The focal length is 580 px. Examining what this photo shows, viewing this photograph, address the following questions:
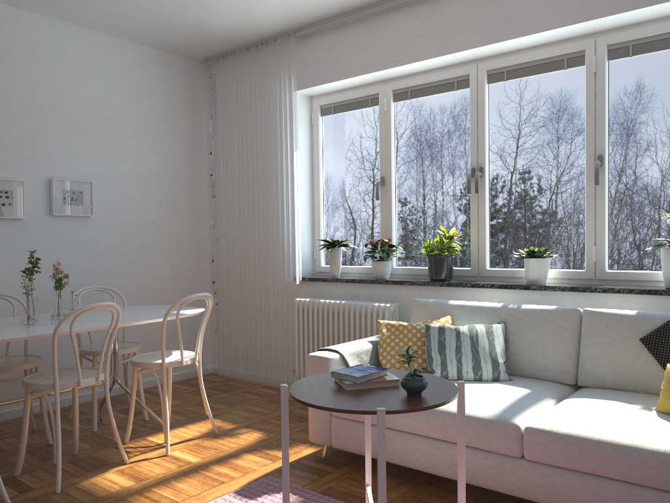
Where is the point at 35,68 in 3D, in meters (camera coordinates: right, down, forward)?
(-2.18, -1.40, 4.21)

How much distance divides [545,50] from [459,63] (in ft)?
1.95

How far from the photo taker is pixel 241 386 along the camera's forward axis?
4.95 meters

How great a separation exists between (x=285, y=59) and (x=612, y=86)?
2.44 m

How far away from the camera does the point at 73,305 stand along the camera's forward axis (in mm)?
3617

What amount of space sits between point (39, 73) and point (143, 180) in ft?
3.61

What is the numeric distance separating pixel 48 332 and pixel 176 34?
9.19 ft

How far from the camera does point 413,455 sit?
278 centimetres

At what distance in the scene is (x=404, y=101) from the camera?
4372 mm

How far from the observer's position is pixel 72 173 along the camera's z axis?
4434 mm

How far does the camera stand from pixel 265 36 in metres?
4.76

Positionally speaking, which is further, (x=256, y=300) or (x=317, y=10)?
(x=256, y=300)

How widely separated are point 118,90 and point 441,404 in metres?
3.98

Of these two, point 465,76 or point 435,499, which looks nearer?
point 435,499

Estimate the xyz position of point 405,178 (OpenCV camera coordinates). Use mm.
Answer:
(533, -629, 4392)

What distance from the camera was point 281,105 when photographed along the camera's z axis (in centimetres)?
472

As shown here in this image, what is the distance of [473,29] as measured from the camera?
3737mm

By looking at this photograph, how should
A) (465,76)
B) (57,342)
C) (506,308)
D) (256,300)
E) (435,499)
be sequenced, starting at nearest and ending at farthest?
(435,499) < (506,308) < (465,76) < (57,342) < (256,300)

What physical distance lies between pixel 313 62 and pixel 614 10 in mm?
2213

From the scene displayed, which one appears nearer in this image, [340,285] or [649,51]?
[649,51]

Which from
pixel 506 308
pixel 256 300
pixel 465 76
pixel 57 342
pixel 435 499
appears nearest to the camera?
pixel 435 499

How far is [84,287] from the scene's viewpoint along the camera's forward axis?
14.8 feet

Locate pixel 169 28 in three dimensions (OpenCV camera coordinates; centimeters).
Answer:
(-130, -183, 455)
